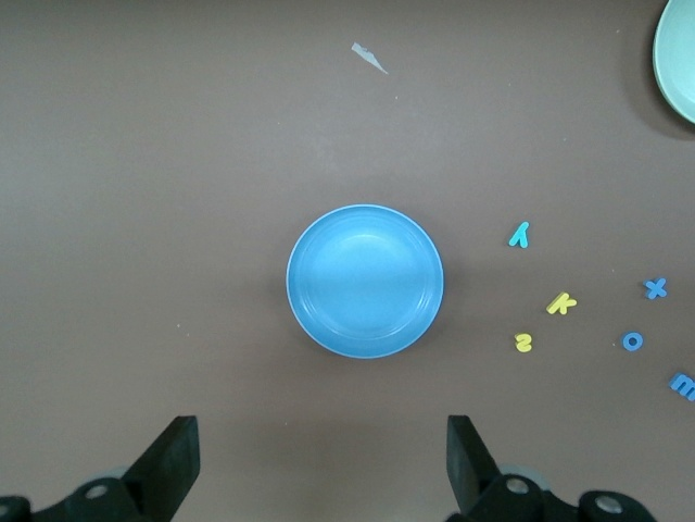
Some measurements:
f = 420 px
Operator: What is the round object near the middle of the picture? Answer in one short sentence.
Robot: It is an empty blue plate.
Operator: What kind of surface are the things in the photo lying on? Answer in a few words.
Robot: A plain greyish-brown flat surface
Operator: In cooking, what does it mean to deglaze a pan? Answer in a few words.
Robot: Loosening browned bits with liquid
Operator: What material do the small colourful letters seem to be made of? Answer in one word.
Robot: Plastic
Operator: From the camera, how far is the bare blue plate at (x=365, y=280)?
Robot: The bare blue plate at (x=365, y=280) has a depth from the camera of 549 mm.
Operator: need distance point (x=138, y=71) to point (x=108, y=420)
Robot: The distance from point (x=138, y=71) to point (x=108, y=420) is 483 mm.
Operator: Distance, point (x=626, y=96) to the bare blue plate at (x=365, y=280)?
Robot: Point (x=626, y=96) and the bare blue plate at (x=365, y=280) sit about 388 mm from each other.
